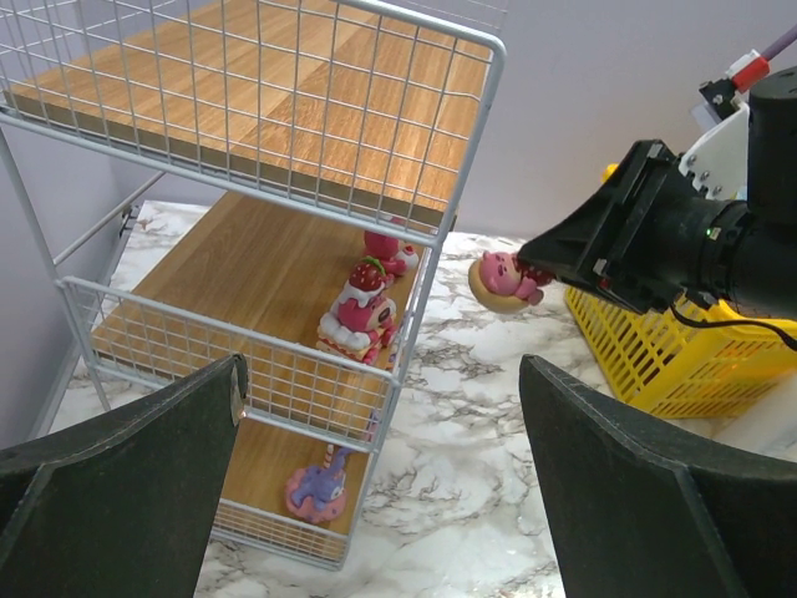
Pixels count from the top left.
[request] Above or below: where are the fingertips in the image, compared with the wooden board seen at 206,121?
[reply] The fingertips appear below the wooden board seen at 206,121 in the image.
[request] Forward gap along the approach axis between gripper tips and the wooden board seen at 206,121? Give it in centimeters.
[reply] The wooden board seen at 206,121 is 11.3 centimeters ahead.
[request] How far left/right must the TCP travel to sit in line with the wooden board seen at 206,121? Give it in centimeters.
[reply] Roughly 7.8 centimeters left.
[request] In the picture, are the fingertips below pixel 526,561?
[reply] No.
